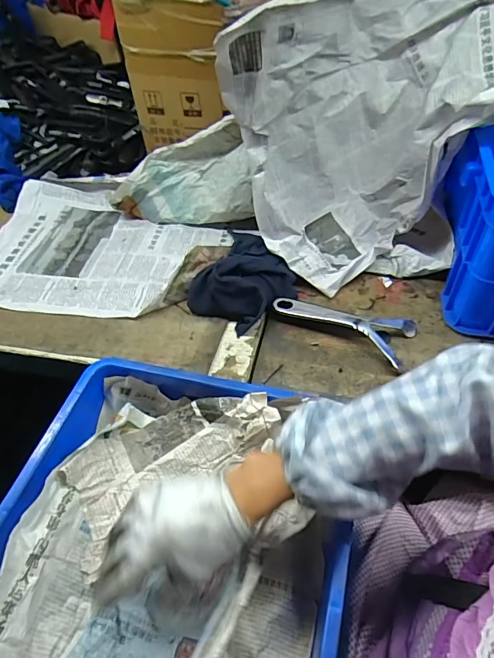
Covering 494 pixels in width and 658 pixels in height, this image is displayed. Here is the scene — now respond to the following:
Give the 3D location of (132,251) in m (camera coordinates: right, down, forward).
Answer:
(-0.197, -0.132, 0.746)

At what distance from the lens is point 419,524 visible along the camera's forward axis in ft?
2.02

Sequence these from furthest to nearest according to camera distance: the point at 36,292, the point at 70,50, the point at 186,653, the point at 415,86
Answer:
the point at 70,50
the point at 36,292
the point at 415,86
the point at 186,653

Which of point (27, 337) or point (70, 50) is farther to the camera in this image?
point (70, 50)

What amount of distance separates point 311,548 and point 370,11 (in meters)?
0.71

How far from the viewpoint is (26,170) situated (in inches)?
36.34

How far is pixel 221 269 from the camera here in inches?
23.91

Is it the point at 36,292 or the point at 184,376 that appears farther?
the point at 36,292

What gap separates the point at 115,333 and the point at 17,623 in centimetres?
35.3

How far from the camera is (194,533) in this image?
348 mm

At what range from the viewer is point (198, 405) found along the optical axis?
1.728 ft

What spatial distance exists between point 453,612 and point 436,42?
2.310 feet

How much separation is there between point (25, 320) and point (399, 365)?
1.795 ft

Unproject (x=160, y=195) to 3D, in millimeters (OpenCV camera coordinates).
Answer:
(-154, -238, 776)

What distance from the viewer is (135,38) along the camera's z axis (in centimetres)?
72.2

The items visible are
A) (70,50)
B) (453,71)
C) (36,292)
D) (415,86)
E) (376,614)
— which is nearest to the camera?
(376,614)

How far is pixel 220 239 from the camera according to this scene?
2.503 ft

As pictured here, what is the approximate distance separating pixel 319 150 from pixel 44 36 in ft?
3.06

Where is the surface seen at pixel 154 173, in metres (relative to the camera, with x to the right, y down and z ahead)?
(-0.163, -0.273, 0.763)

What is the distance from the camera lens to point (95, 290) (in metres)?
0.69

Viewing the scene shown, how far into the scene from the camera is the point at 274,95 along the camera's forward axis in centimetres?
56.4

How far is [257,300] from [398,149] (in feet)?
1.06

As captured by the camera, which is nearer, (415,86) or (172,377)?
(172,377)
